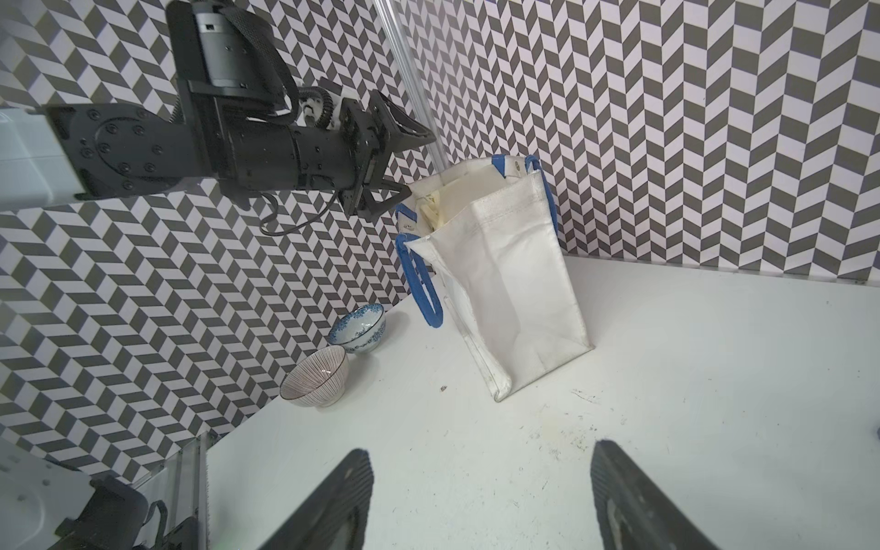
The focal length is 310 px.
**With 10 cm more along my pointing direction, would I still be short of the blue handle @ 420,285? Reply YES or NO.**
YES

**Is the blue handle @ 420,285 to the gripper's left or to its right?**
left

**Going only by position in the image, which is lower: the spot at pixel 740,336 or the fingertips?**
the fingertips

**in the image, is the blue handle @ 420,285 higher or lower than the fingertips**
higher

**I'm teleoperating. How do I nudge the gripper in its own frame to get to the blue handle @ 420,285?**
left: 5.5 cm, down: 8.2 cm and forward: 28.1 cm

